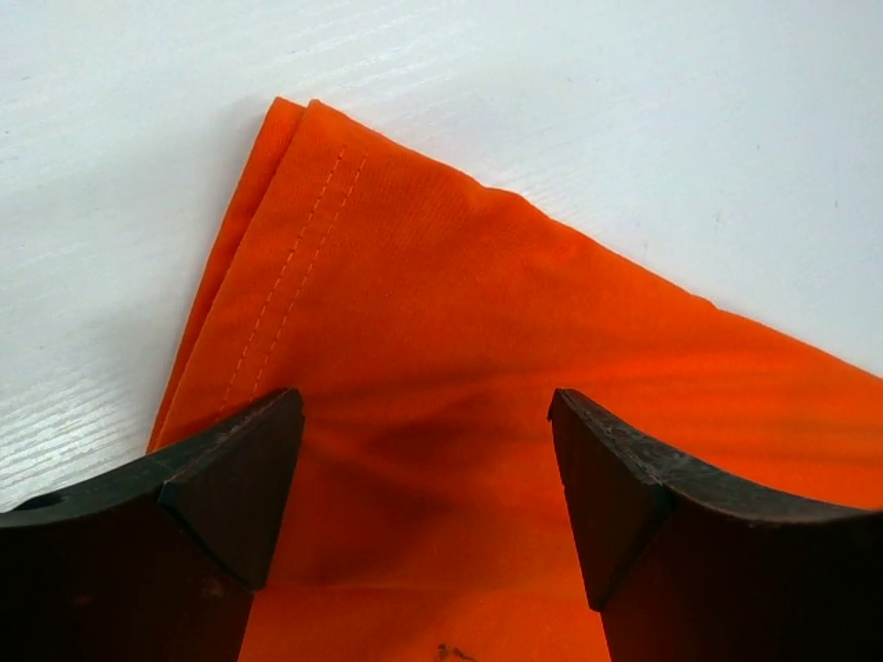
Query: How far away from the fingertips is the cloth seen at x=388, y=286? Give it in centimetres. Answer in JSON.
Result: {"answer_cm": 3.4}
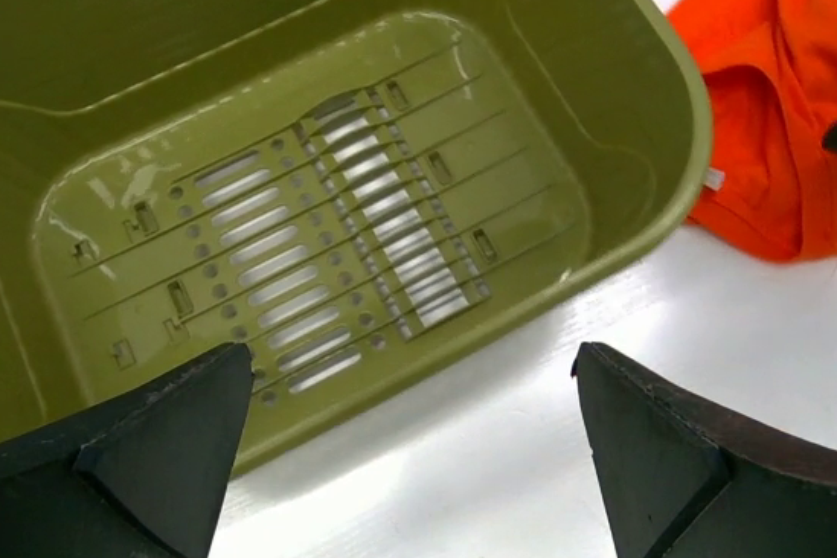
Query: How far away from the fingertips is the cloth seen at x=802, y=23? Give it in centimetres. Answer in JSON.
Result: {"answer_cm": 41.6}
